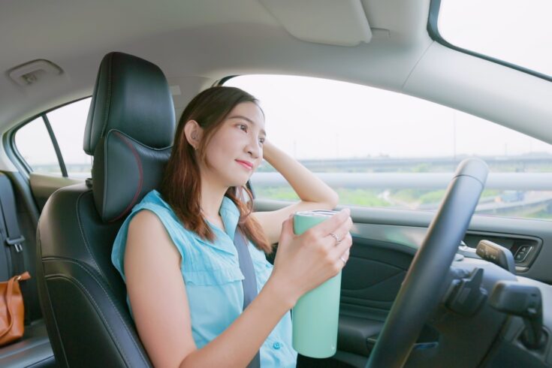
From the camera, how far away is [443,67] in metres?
1.44

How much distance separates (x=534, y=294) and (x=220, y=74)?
5.38 feet

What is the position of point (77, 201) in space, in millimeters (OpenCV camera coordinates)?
(-525, 47, 1157)

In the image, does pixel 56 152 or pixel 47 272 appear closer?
pixel 47 272

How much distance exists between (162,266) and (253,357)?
0.30 m

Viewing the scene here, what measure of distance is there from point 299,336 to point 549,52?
3.93ft

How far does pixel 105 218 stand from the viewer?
1159 millimetres

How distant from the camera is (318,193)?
5.13 ft

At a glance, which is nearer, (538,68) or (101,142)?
(101,142)

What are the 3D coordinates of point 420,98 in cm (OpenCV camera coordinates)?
(51, -30, 154)

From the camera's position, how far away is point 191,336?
95cm

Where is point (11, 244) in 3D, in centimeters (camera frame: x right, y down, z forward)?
(-152, 35, 252)

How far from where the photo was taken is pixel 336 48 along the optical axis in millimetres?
1594

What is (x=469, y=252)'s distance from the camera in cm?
121

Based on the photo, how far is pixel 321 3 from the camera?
53.9 inches

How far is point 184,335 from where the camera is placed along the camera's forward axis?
930 millimetres

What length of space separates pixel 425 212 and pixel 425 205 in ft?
0.15

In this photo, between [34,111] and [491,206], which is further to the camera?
[34,111]

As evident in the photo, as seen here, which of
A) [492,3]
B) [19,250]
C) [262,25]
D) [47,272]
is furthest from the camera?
[19,250]

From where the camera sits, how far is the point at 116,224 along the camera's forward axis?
1.21m

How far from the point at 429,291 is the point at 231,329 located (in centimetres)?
39

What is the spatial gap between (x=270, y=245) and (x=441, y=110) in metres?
0.77

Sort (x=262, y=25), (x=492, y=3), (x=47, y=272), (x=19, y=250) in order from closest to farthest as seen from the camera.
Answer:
(x=47, y=272) < (x=492, y=3) < (x=262, y=25) < (x=19, y=250)
